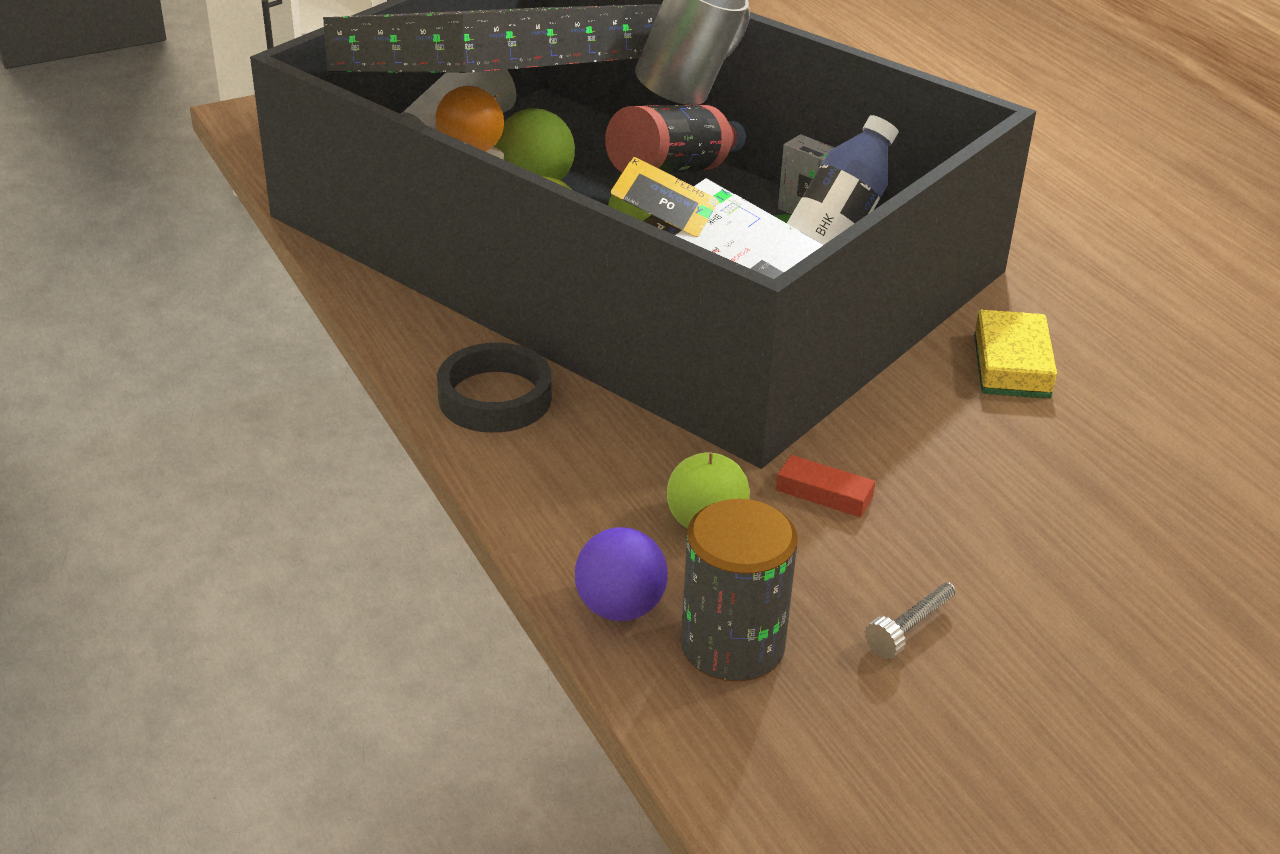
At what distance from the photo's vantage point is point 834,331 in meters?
1.312

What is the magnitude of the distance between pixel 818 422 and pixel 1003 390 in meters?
0.169

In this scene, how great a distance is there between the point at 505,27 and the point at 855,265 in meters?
0.384

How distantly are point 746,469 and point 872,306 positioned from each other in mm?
177

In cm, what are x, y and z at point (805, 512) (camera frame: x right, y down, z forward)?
(13.0, 6.7, 126.9)

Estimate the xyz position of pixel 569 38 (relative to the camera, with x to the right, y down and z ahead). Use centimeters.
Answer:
(-6.4, -35.5, 148.2)

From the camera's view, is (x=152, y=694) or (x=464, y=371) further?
(x=152, y=694)

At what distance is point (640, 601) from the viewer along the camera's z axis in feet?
3.719

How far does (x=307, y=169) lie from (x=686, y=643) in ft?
2.155

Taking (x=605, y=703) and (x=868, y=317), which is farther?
(x=868, y=317)

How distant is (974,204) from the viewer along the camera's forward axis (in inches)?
56.38

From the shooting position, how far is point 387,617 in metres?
2.188

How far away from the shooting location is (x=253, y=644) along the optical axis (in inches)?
84.32

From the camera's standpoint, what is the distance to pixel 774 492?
4.225ft

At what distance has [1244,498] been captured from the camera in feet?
4.258

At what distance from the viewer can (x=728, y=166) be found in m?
1.704

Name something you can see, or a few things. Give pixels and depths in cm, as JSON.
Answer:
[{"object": "bottle", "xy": [672, 137], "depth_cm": 149.3}, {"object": "can", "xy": [737, 589], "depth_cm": 106.6}]
